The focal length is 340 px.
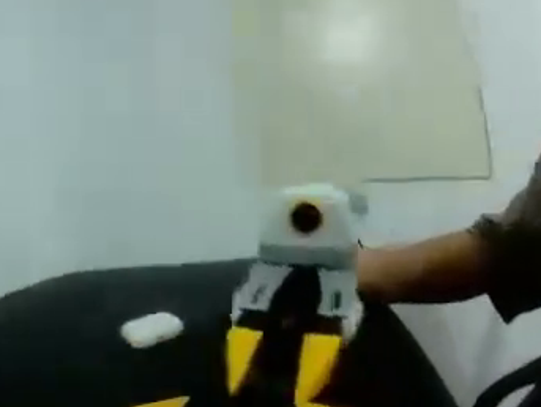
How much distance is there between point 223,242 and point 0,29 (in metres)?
0.746

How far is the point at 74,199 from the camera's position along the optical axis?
73.1 cm

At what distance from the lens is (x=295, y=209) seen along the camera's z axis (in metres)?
0.249

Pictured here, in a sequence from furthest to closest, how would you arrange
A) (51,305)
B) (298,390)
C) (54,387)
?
(51,305), (54,387), (298,390)

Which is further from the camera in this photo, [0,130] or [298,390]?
[0,130]

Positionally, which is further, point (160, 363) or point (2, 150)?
point (2, 150)

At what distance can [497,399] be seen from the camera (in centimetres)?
33.8

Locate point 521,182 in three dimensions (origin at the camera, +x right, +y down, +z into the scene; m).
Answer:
(0.662, -0.082, 0.699)

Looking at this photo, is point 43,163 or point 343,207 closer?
point 343,207

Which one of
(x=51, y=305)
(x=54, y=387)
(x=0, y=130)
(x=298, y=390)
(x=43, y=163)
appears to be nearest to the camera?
(x=298, y=390)

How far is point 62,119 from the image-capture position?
0.730 m

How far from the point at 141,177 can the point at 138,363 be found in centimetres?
55.6

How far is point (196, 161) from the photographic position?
0.725 meters

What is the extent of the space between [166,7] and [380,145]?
62.8 cm

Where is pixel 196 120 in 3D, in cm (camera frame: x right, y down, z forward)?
(-16.3, -18.9, 72.5)

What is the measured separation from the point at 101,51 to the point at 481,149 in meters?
0.986

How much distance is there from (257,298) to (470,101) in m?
0.778

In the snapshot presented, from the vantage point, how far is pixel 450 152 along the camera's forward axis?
71.0 cm

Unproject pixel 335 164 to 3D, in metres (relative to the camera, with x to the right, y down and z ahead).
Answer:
(0.141, -0.086, 0.718)

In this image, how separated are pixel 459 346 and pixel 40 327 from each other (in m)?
0.891

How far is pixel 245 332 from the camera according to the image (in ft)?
0.624

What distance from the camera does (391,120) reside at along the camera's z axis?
2.344 ft

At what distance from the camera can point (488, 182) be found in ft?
2.311
